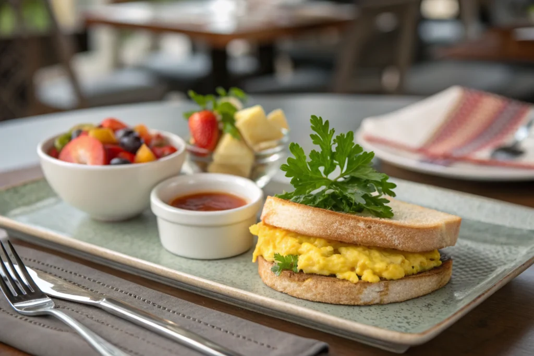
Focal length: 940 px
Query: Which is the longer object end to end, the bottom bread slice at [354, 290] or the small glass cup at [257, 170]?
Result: bottom bread slice
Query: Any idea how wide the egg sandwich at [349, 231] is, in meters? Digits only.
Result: 0.12
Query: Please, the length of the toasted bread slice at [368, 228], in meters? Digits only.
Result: 0.12
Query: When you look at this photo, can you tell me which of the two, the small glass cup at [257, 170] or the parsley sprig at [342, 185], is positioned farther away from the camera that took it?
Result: small glass cup
